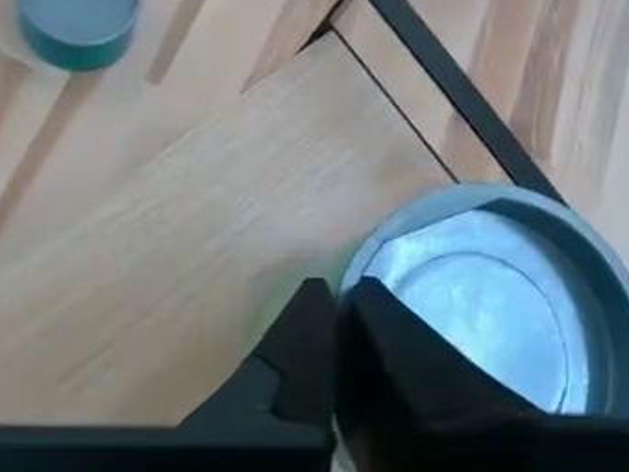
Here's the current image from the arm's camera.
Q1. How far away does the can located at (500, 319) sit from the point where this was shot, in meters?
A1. 0.123

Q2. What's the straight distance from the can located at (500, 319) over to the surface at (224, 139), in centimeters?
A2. 10.5

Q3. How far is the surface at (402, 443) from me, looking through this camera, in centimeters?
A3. 6.6

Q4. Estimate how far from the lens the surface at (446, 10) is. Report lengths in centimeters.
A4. 43.0

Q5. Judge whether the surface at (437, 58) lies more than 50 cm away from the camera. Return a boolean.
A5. false

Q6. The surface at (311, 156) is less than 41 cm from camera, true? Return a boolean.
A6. true

